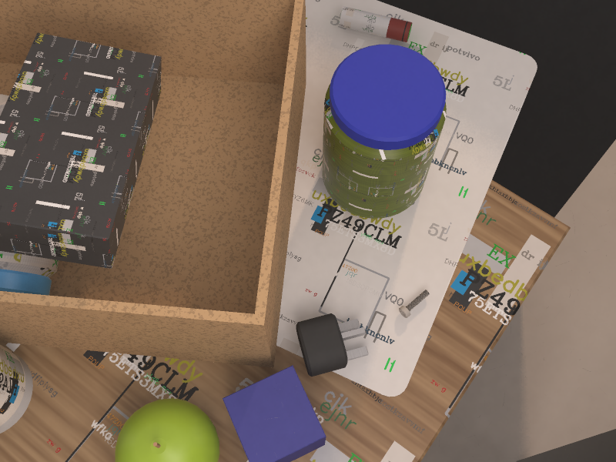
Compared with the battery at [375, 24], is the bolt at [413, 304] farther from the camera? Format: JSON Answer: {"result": false}
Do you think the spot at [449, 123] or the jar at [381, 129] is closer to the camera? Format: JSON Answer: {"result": "jar at [381, 129]"}
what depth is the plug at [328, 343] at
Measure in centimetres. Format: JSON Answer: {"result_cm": 50.1}
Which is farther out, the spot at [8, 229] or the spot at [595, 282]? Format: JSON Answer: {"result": "spot at [595, 282]"}
